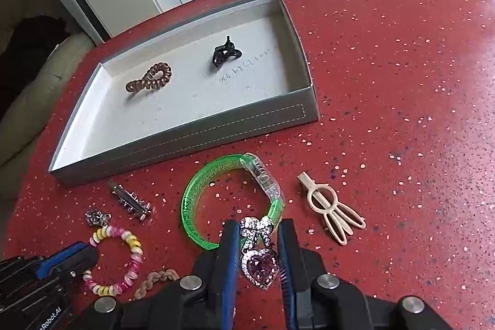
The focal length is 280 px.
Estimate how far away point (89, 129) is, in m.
0.33
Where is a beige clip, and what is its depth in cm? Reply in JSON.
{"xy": [331, 206], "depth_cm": 17.4}
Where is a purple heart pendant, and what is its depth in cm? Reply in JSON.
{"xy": [260, 268], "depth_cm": 11.9}
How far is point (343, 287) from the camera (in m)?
0.07
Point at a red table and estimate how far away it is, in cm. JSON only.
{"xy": [447, 166], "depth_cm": 16.5}
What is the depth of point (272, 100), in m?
0.20
